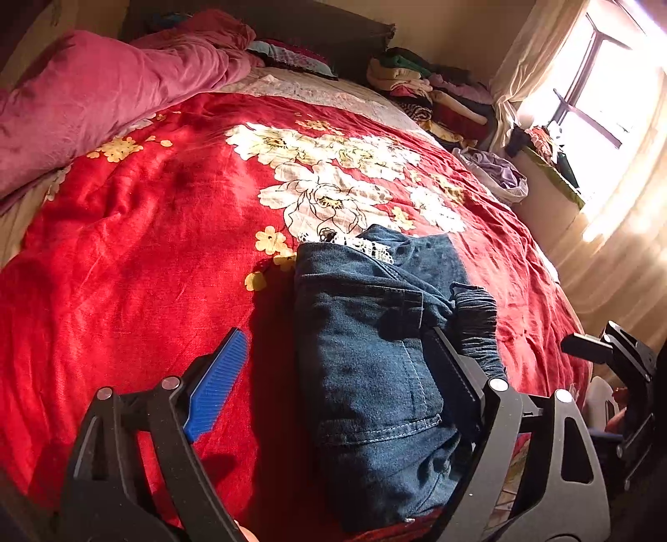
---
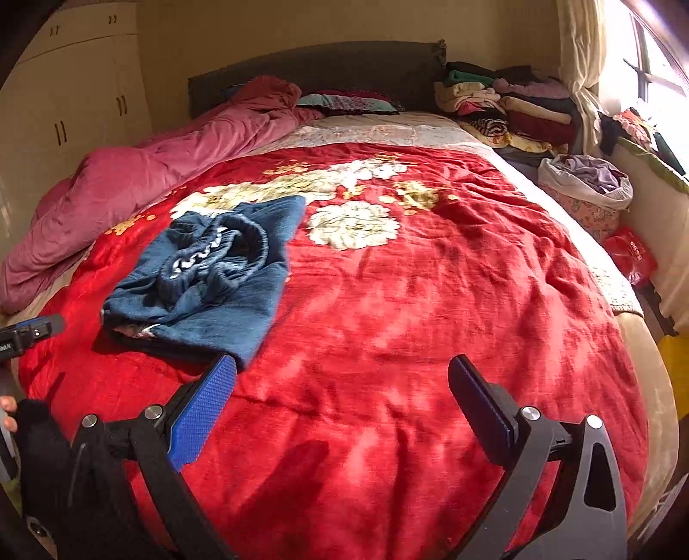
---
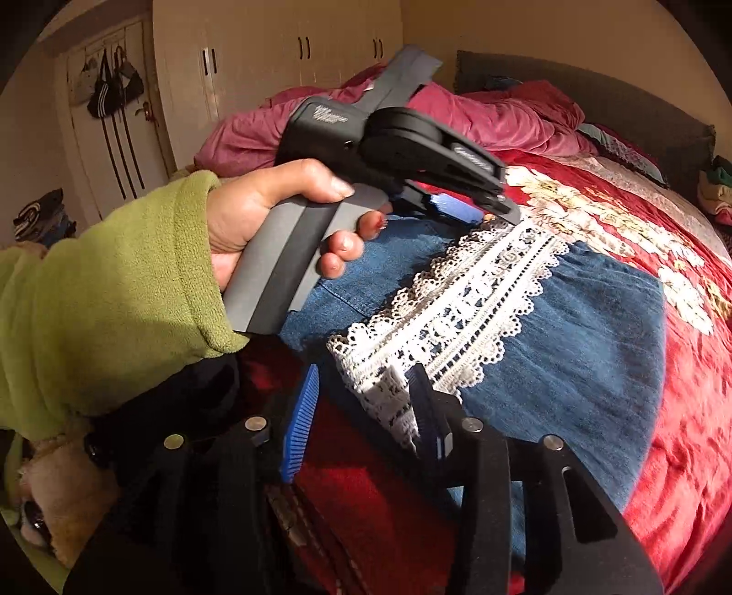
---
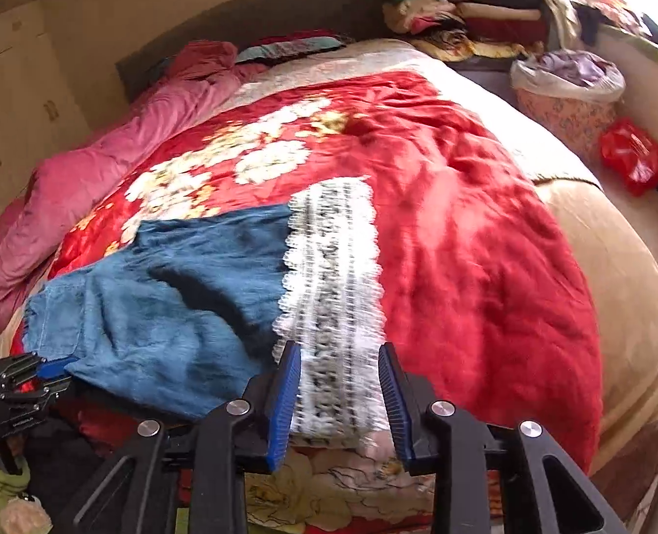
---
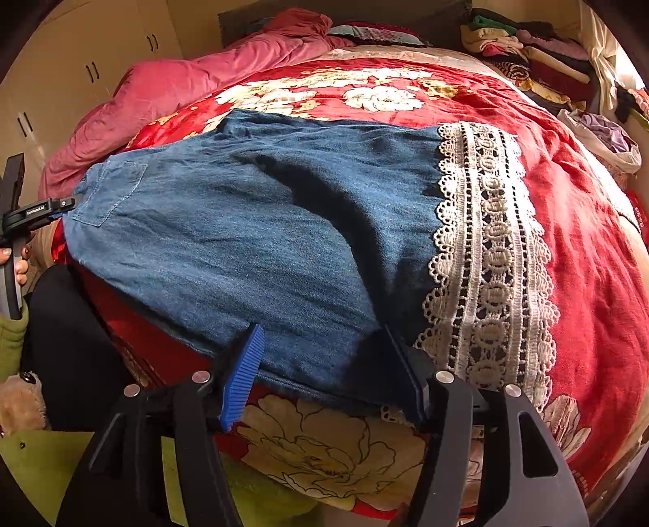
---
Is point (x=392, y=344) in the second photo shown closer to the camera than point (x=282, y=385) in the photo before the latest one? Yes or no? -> no
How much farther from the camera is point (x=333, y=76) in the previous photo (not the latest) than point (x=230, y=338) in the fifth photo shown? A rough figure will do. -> 68 centimetres
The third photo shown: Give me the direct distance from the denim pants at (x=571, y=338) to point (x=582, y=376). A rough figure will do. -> 3 centimetres
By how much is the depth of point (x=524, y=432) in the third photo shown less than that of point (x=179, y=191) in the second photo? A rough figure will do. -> 43 centimetres
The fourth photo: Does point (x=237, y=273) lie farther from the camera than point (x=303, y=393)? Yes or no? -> yes
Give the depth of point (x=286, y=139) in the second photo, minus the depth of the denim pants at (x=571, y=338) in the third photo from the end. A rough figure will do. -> 76 centimetres
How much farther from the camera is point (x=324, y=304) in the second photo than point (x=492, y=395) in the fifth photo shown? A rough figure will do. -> 16 centimetres
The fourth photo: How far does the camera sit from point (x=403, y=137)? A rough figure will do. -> 32 centimetres
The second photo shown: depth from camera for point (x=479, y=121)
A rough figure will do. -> 116 centimetres
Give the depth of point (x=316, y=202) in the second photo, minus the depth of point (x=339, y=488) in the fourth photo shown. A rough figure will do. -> 21 centimetres
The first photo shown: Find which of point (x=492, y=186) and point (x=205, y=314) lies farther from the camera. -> point (x=492, y=186)
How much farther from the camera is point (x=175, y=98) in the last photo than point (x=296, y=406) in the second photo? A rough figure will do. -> 30 centimetres
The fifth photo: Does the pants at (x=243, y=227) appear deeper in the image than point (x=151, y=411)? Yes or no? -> yes
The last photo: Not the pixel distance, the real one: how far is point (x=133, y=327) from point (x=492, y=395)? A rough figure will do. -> 24 centimetres
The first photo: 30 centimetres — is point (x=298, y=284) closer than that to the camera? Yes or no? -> yes
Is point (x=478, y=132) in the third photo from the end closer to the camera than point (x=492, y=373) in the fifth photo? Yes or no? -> no
